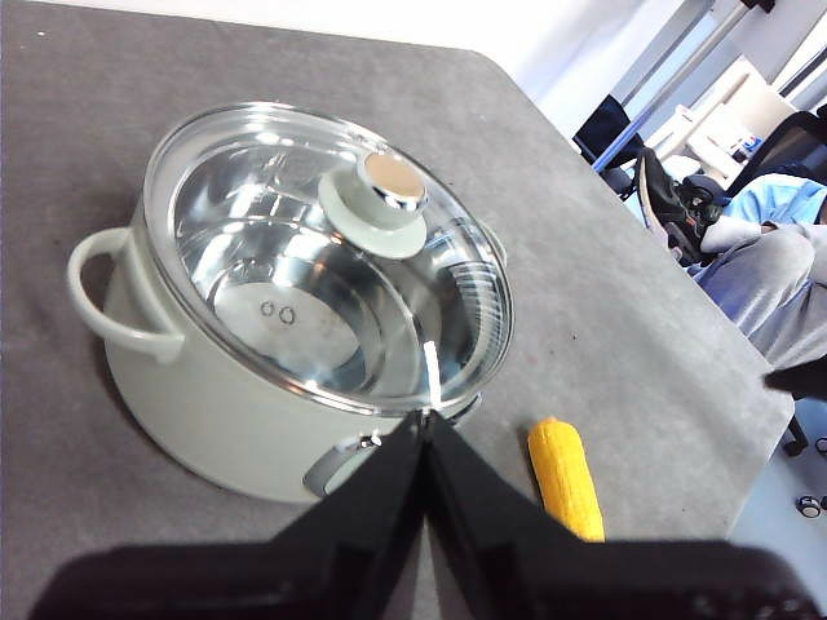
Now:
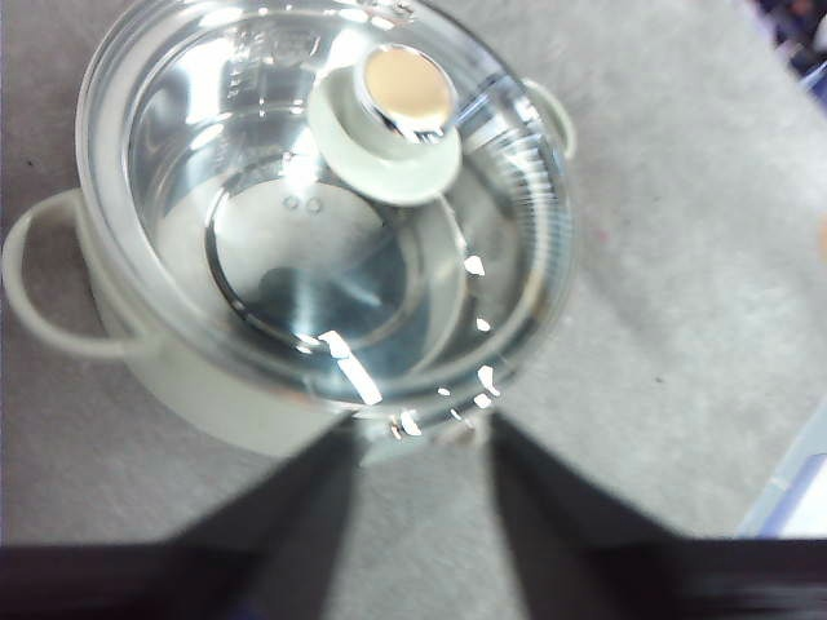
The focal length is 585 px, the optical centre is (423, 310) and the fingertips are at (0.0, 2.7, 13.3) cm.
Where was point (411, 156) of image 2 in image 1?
[393, 224]
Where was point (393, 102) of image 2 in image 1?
[384, 184]
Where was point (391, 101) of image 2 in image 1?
[383, 183]
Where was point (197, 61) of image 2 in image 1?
[233, 167]
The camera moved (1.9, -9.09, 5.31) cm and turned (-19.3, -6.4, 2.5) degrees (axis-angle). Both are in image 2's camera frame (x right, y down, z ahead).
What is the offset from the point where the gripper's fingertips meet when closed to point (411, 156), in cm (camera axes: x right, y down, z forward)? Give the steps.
Same point in image 1: (393, 224)
Lens distortion: small
Corrected for the turn = (393, 224) rotated by (19.3, 6.4, -2.5) degrees = (451, 3)
Disparity in y = 3 − 156 = -153 px
Pixels from centre = 3 − 310 = -307 px
Depth = (focal length × move down − pixels from centre × move ahead) / disparity = (585 × (-9.09) − (-307) × 5.31) / (-153) = (-5317.65 − (-1630.17)) / (-153) = -3687.48 / (-153) = 24.1 cm
Right of the camera = (x − centre x) × depth / focal length = (411 − 423) × 24.1 / 585 = -0.5 cm
Down from the camera = (y − centre y) × depth / focal length = (156 − 310) × 24.1 / 585 = -6.3 cm
Offset = (right, down, depth) − fingertips = (-0.5, -6.3, 24.1) − (0.0, 2.7, 13.3) = (-0.5, -9.0, 10.8) cm
Between the fingers? no
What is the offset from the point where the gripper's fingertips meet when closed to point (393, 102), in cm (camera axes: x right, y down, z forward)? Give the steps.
Same point in image 1: (384, 184)
Lens distortion: small
Corrected for the turn = (384, 184) rotated by (19.3, 6.4, -2.5) degrees = (438, -47)
Disparity in y = -47 − 102 = -149 px
Pixels from centre = -47 − 310 = -357 px
Depth = (focal length × move down − pixels from centre × move ahead) / disparity = (585 × (-9.09) − (-357) × 5.31) / (-149) = (-5317.65 − (-1895.67)) / (-149) = -3421.98 / (-149) = 23.0 cm
Right of the camera = (x − centre x) × depth / focal length = (393 − 423) × 23.0 / 585 = -1.2 cm
Down from the camera = (y − centre y) × depth / focal length = (102 − 310) × 23.0 / 585 = -8.2 cm
Offset = (right, down, depth) − fingertips = (-1.2, -8.2, 23.0) − (0.0, 2.7, 13.3) = (-1.2, -10.9, 9.7) cm
Between the fingers? no
